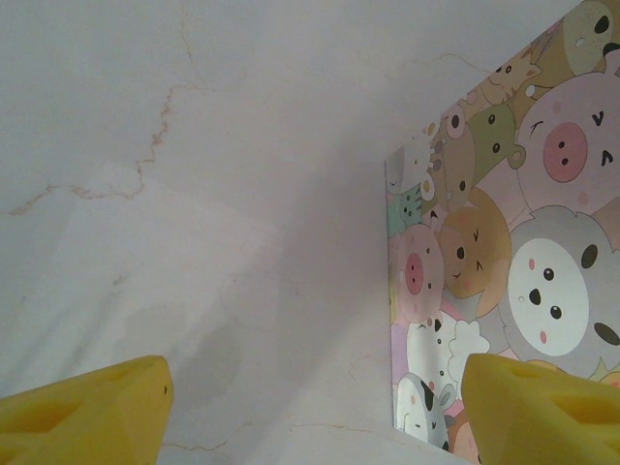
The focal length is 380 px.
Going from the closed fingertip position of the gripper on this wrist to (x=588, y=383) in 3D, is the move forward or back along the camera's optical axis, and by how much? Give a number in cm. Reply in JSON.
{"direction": "back", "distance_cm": 2.1}

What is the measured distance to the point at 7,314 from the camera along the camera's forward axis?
208mm

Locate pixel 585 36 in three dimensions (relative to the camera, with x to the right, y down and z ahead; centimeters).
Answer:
(10.9, -7.7, 14.9)

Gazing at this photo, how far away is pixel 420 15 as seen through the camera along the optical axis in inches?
14.71

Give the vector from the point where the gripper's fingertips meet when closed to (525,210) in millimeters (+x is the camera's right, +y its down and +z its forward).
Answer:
(97, -45, 80)

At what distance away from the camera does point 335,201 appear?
11.68 inches

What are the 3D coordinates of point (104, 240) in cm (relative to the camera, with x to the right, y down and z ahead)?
(-12.7, 0.5, 23.3)

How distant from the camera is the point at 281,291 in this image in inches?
10.50

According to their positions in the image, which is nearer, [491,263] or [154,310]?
[491,263]

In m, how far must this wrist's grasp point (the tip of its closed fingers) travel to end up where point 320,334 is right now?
0.181

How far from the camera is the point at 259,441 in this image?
9.49 inches

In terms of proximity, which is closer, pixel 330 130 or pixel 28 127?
pixel 28 127

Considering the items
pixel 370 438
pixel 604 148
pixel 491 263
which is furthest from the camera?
pixel 370 438

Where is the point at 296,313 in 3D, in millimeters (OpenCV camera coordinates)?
(-10, 57, 267)

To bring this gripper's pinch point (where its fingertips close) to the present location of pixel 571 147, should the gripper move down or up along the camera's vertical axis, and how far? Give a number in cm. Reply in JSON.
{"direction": "up", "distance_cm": 6.9}

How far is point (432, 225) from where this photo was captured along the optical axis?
9.40 inches

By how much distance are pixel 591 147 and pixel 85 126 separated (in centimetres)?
27.4

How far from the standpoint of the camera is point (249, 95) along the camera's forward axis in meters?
0.289

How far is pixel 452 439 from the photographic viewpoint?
212 millimetres

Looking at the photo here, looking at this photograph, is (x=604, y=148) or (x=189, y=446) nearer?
(x=604, y=148)

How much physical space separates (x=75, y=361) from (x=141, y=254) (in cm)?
7.0

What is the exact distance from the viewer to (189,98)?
0.272 metres

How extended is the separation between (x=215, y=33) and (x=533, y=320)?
28.5cm

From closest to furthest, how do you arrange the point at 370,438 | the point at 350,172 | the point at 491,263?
the point at 491,263
the point at 370,438
the point at 350,172

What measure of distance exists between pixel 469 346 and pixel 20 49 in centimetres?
32.3

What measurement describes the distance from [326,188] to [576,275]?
0.181m

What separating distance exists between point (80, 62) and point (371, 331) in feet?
0.900
